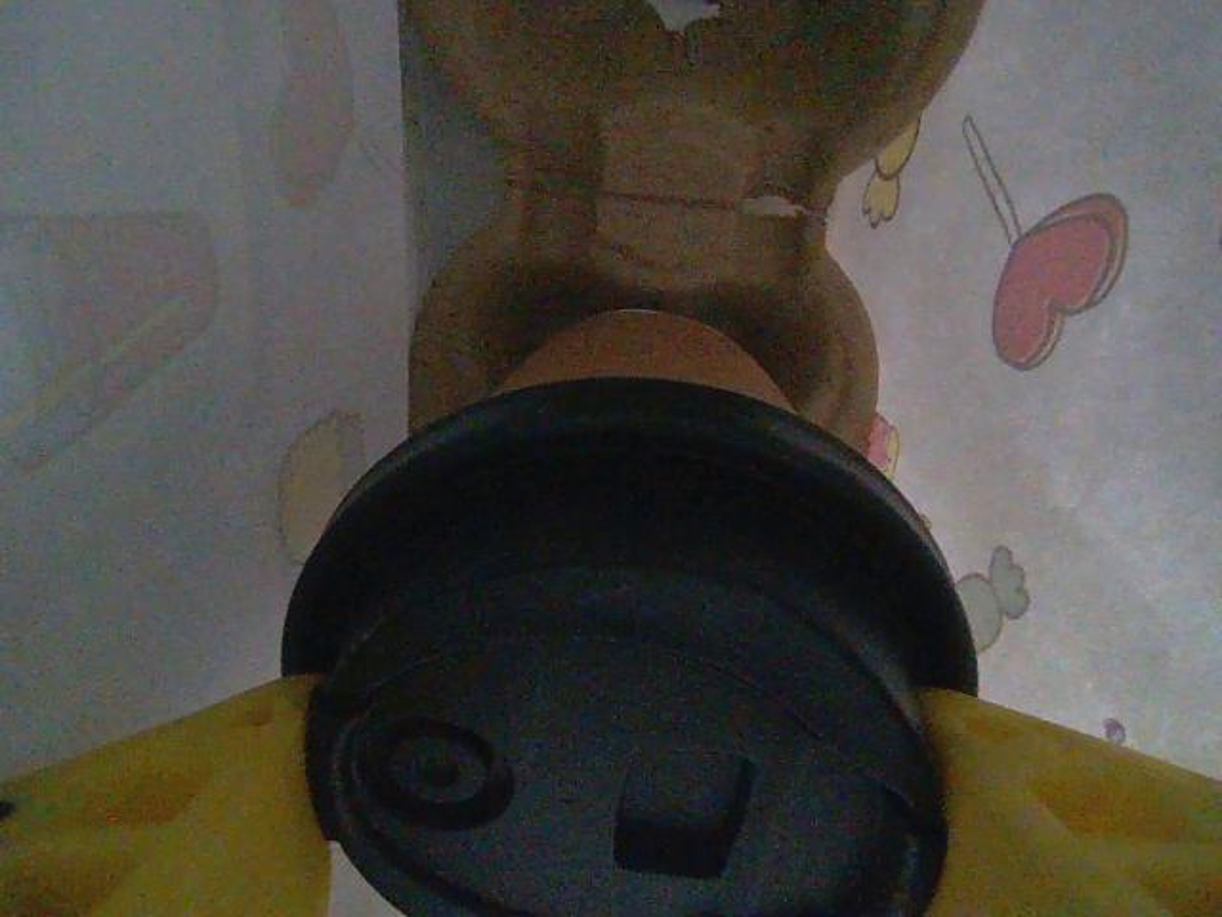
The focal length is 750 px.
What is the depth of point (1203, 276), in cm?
9.8
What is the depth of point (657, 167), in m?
0.15
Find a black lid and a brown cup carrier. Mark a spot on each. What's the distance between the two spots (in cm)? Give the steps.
Black lid: at (625, 625), depth ≈ 6.7 cm
Brown cup carrier: at (676, 161), depth ≈ 15.5 cm
Gap across the image ≈ 7.8 cm
Depth gap = 15.5 - 6.7 = 8.8 cm
Distance = √(gap across the image² + depth gap²) = √(7.8² + 8.8²) = 11.8 cm
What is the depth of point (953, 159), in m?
0.16
